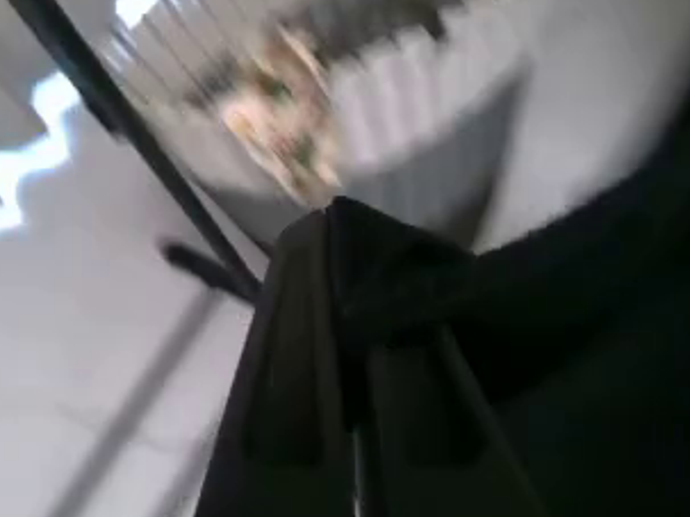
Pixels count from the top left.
For this image, is the spot at pixel (288, 51) less than 100 centimeters away from the camera? Answer yes or no.
Answer: yes
between the spot at pixel (69, 490) and the spot at pixel (140, 267) which is further from camera
Answer: the spot at pixel (140, 267)
Estimate the camera's range to the spot at pixel (92, 135).
Answer: 139 centimeters
the spot at pixel (335, 69) or the spot at pixel (108, 165) nearer to camera
Answer: the spot at pixel (335, 69)
